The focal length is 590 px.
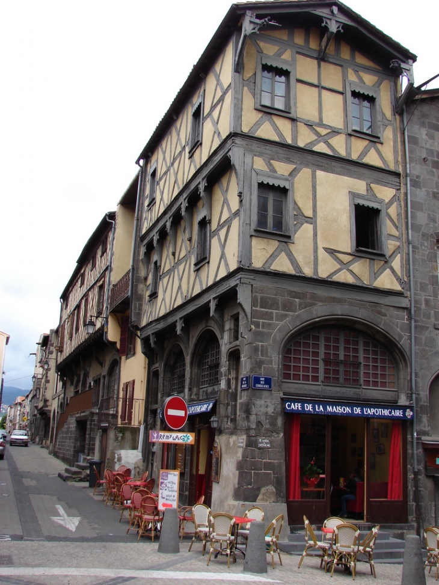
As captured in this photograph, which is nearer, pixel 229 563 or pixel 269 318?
pixel 229 563

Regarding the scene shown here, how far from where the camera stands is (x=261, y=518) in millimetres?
10016

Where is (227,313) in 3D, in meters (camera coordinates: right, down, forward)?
(0.16, 0.46, 12.94)

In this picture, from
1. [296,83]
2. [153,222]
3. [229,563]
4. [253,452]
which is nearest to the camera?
[229,563]

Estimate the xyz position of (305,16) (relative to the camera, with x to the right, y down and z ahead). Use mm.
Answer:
(1996, -6385, 13664)

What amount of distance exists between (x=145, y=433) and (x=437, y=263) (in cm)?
993

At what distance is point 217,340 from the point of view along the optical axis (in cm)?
1434

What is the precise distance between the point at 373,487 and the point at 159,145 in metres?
12.5

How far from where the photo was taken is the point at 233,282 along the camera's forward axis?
12.1 metres

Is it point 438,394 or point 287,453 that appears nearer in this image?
point 287,453

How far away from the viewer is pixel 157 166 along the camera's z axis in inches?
751

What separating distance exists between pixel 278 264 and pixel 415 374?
4043 mm

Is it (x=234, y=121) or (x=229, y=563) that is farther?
(x=234, y=121)

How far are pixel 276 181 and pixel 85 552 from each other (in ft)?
26.2

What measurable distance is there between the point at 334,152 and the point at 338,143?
26cm

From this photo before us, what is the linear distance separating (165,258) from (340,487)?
28.0ft

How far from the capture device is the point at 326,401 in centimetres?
1199

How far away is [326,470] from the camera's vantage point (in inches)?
468

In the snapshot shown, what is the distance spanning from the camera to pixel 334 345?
1274 cm

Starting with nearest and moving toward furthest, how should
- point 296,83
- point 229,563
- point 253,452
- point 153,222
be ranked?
point 229,563 → point 253,452 → point 296,83 → point 153,222

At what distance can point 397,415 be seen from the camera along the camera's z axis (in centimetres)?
1262

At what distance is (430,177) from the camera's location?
1468 cm

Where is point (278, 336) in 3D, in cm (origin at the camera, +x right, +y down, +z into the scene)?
(118, 89, 1185)
